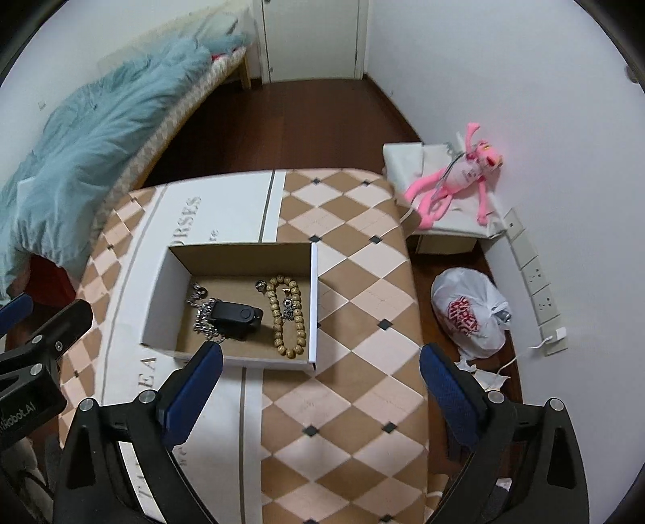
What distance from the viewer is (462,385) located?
0.074 metres

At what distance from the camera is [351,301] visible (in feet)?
0.962

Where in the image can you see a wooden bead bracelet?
(287, 312)

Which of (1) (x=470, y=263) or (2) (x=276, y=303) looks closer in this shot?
(2) (x=276, y=303)

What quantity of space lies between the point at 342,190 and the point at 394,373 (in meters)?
0.279

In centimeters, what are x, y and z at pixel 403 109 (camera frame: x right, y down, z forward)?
(50.9, -100.9, 121.5)

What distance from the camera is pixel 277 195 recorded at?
0.378 m

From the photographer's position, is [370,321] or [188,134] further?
[188,134]

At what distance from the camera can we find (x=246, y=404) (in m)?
0.235

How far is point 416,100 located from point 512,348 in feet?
4.124

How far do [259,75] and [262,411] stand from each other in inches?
97.95

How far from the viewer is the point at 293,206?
0.366 m

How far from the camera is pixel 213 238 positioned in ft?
1.117

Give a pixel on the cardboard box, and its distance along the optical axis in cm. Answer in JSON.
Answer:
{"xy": [169, 266], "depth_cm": 25.4}

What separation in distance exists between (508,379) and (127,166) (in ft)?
4.200

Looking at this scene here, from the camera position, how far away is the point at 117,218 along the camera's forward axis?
1.218 ft

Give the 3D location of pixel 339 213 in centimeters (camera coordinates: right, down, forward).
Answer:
(2.7, -8.9, 35.8)

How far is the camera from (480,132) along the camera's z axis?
2.049 feet

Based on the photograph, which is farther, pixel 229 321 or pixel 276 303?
pixel 276 303
